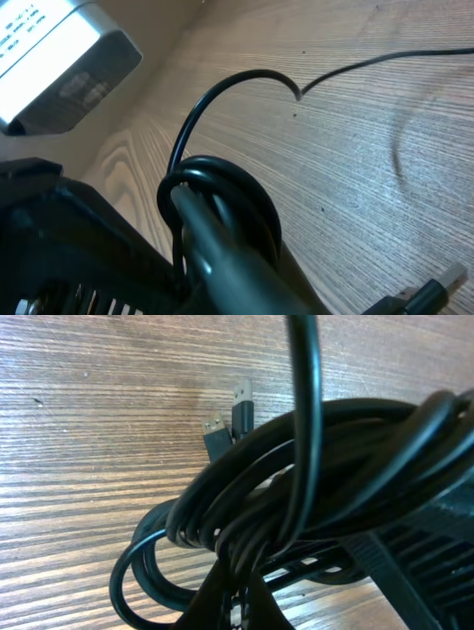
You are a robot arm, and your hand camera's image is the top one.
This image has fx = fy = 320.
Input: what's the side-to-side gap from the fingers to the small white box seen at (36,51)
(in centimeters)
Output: 6.1 to the left
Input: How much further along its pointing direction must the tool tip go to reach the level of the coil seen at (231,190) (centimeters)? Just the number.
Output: 1.0
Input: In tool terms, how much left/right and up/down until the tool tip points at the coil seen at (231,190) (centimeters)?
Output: 0.8 to the left, 1.5 up
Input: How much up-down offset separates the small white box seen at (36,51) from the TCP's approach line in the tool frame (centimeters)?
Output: 5.5 up
